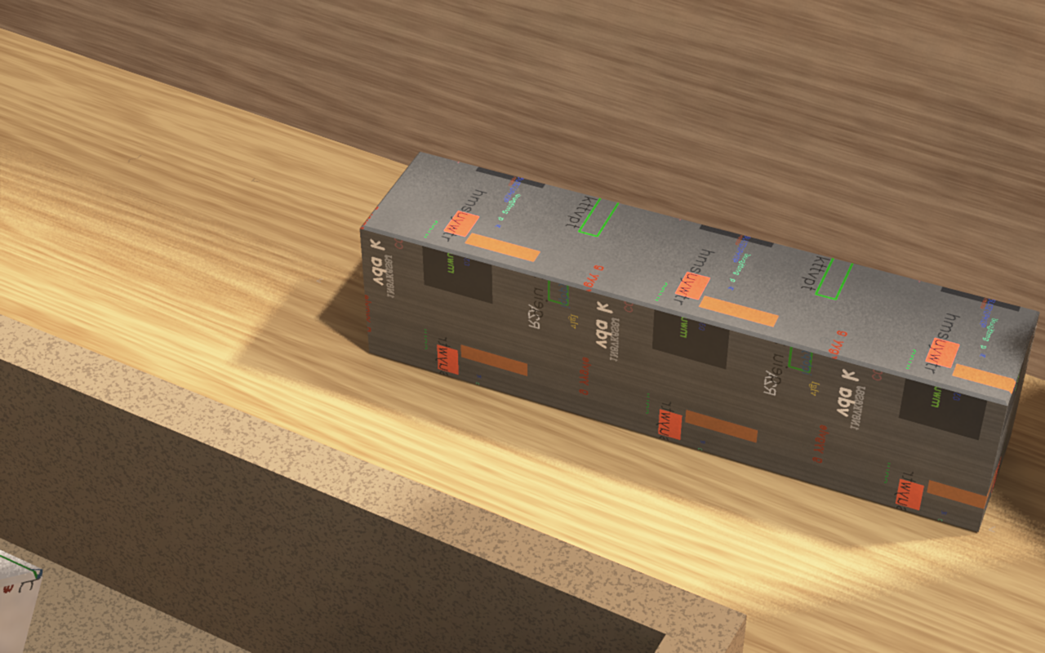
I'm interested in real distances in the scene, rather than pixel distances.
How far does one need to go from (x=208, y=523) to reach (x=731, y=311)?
0.148 m

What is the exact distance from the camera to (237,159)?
2.081ft

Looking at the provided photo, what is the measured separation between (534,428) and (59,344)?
143mm

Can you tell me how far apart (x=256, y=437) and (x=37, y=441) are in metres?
0.068

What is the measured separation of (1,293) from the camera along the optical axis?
1.917ft

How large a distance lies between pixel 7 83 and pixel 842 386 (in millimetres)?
328

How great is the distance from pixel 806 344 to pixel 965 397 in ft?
0.138

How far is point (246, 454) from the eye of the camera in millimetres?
428

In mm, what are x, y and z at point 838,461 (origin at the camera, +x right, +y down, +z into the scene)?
(84, 36, 514)

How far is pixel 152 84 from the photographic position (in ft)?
2.188

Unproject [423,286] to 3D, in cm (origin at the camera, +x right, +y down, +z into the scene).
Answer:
(-2.8, -1.1, 53.6)

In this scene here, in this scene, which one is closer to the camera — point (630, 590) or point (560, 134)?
point (630, 590)

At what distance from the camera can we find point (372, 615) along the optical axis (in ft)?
1.442

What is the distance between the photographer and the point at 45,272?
592 mm

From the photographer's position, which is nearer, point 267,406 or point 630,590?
point 630,590

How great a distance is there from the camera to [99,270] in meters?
0.592

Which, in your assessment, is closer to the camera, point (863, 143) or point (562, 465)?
point (562, 465)

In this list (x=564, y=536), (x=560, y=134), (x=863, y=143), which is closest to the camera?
(x=564, y=536)

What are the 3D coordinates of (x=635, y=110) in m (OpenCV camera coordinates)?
(0.041, -0.079, 0.703)

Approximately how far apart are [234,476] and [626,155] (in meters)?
0.319

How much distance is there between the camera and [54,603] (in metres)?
0.489

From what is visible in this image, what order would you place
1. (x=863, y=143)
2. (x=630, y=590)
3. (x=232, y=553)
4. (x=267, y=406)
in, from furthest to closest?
(x=863, y=143) → (x=267, y=406) → (x=232, y=553) → (x=630, y=590)

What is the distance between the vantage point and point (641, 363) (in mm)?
520
